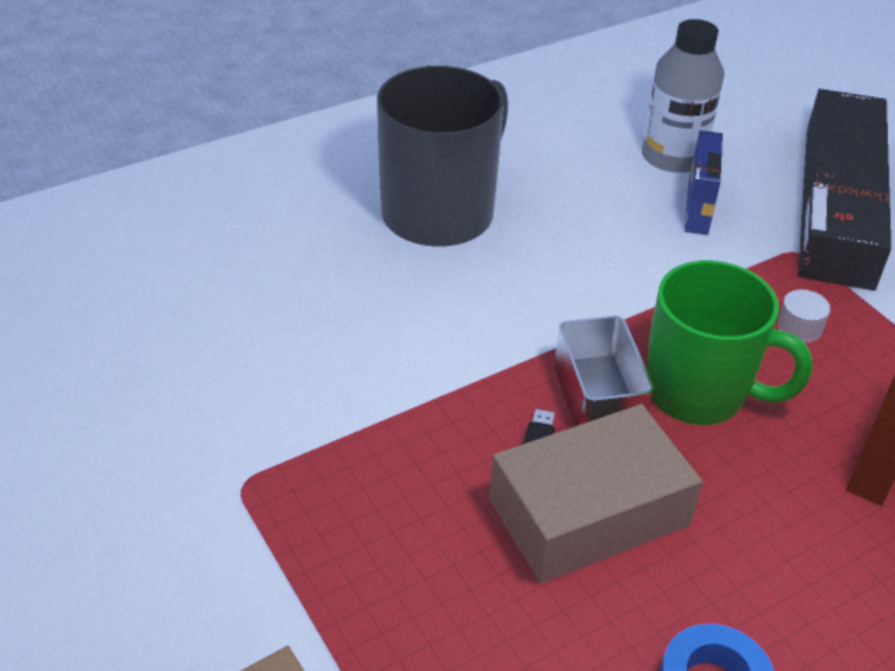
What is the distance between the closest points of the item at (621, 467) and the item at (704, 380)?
34 mm
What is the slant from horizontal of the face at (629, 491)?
0 degrees
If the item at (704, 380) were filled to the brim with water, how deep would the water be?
71 mm
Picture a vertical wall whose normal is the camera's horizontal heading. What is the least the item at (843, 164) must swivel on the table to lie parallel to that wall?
75 degrees
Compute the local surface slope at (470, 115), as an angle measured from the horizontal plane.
89 degrees
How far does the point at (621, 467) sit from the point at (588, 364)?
126 mm
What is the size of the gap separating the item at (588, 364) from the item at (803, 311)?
117 mm
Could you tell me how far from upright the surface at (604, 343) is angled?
0 degrees
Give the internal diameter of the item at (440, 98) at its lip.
83 mm
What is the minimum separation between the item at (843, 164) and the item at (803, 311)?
37 mm
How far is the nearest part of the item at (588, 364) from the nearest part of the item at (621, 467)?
11 mm
